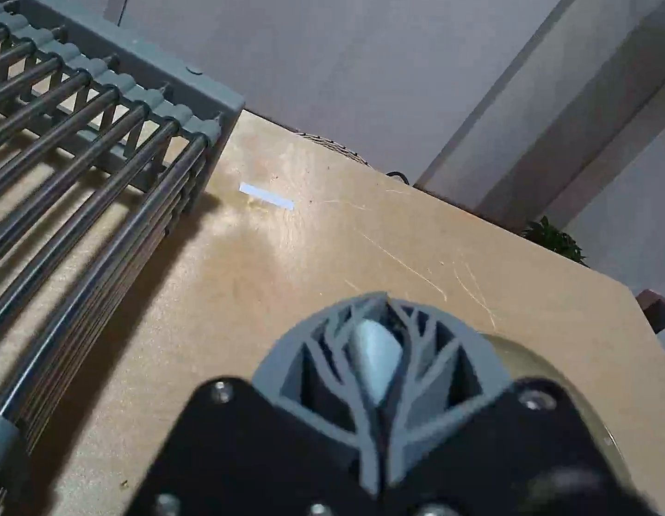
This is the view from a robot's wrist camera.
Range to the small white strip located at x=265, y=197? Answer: around 0.350 m
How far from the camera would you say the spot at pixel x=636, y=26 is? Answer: around 1.494 m
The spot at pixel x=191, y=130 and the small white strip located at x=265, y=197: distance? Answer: around 0.125 m
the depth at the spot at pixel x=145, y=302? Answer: around 0.253 m
